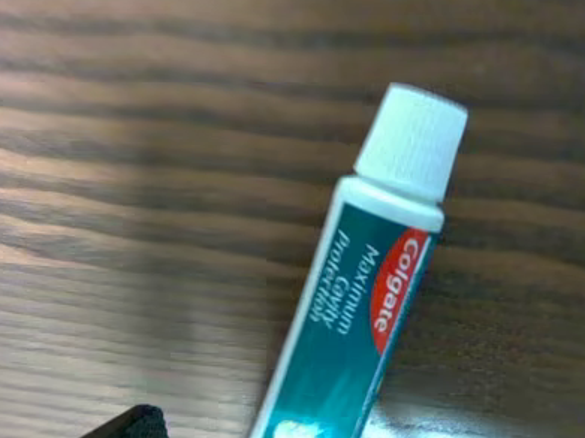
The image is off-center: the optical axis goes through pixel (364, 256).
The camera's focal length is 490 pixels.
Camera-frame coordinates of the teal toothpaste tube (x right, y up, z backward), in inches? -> (0.1, 0.3, -3.5)
